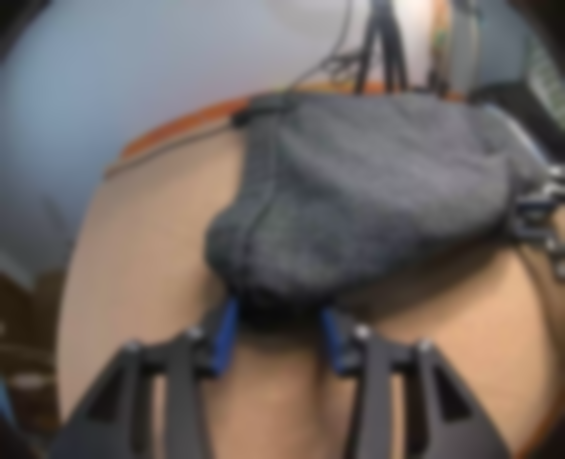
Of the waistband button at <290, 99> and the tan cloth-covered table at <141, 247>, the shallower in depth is the tan cloth-covered table.
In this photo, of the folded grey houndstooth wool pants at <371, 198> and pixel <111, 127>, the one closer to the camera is the folded grey houndstooth wool pants at <371, 198>.
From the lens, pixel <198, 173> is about 21.3 cm away.
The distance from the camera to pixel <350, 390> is 9.3 cm.
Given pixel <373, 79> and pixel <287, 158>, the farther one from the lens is pixel <373, 79>.
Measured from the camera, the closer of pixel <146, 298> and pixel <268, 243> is pixel <268, 243>.
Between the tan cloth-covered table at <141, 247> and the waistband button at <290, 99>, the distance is 21.6 cm.
